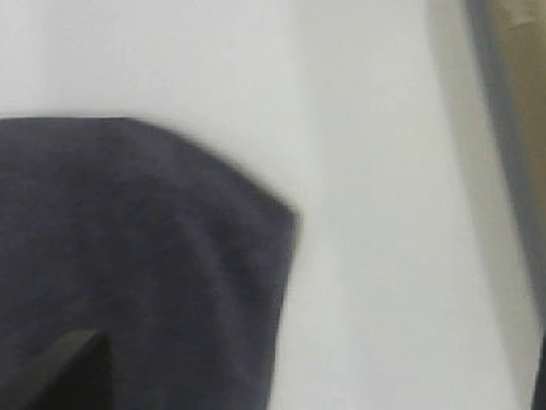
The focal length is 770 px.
point [198, 232] depth (from camera) = 473mm.
point [311, 209] → point [245, 395] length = 116mm.
point [160, 225] z-depth = 479mm.
distance camera to point [245, 395] = 455mm.
